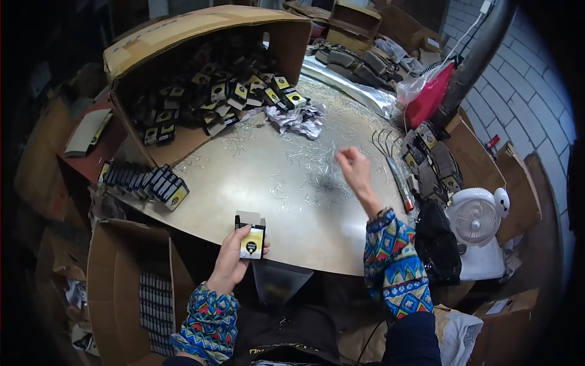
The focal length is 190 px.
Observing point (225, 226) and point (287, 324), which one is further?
point (287, 324)

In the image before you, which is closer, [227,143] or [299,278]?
[299,278]

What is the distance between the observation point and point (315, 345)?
16.28 inches

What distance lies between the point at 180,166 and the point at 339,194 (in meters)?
0.454

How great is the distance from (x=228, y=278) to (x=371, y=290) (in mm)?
302

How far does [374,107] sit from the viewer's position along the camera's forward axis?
0.728m

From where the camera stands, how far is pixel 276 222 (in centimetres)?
44.1

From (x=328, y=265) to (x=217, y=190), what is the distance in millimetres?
327

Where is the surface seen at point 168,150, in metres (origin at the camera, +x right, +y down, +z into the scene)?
(-0.367, -0.111, 0.449)

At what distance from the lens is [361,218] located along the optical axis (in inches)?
19.01

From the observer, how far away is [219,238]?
0.400 m

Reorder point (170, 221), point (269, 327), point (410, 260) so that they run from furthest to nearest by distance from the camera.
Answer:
point (269, 327) > point (170, 221) > point (410, 260)

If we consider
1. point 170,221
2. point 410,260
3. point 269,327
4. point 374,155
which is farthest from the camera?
point 374,155

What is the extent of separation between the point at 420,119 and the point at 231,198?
2.397 feet

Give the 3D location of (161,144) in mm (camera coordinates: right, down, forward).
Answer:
(-404, -133, 454)

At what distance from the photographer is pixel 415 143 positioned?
1.912 feet

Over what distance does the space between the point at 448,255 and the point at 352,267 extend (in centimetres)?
31.1

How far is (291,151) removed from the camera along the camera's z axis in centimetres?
54.5

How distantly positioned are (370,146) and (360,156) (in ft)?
0.953

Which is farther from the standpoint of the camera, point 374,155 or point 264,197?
point 374,155

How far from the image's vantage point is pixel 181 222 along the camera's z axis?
390mm

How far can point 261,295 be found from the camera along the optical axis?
429 millimetres

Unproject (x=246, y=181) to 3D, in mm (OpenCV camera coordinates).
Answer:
(-124, -16, 475)
